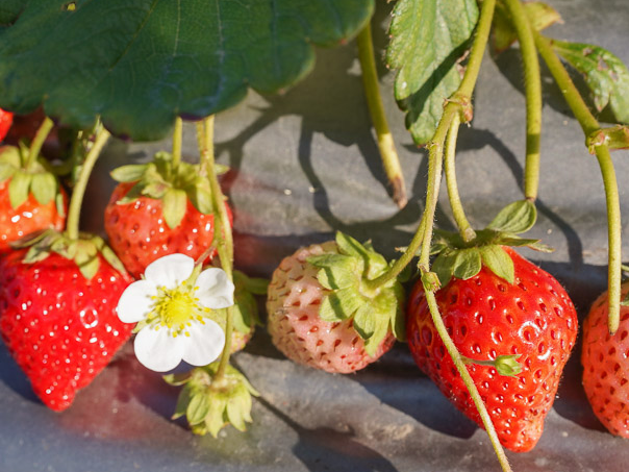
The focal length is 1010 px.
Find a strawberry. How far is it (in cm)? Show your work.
Location: (498, 334)
Edges: (483, 247), (529, 449)
Span in the image = √((529 - 483)² + (449 - 247)²) = 207 px
Physical span ≈ 3.9 cm
Depth = focal length × physical span / span in the image = 1010 × 3.9 / 207 = 19.0 cm
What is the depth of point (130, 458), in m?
0.229
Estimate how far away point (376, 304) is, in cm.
19.8
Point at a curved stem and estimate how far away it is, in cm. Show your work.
Location: (605, 170)
Edges: (536, 30), (618, 326)
Span in the image = √((618 - 536)² + (326 - 30)²) = 307 px
Physical span ≈ 5.8 cm
Depth = focal length × physical span / span in the image = 1010 × 5.8 / 307 = 19.1 cm
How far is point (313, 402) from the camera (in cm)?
22.5
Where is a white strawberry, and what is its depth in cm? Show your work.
Location: (332, 306)
Edges: (282, 261), (382, 353)
Span in the image = √((382 - 282)² + (353 - 261)²) = 136 px
Physical span ≈ 2.7 cm
Depth = focal length × physical span / span in the image = 1010 × 2.7 / 136 = 20.1 cm
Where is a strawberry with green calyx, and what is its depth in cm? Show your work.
Location: (60, 313)
Edges: (58, 231), (63, 408)
Span in the image = √((63 - 58)² + (408 - 231)²) = 177 px
Physical span ≈ 3.8 cm
Depth = focal length × physical span / span in the image = 1010 × 3.8 / 177 = 21.7 cm
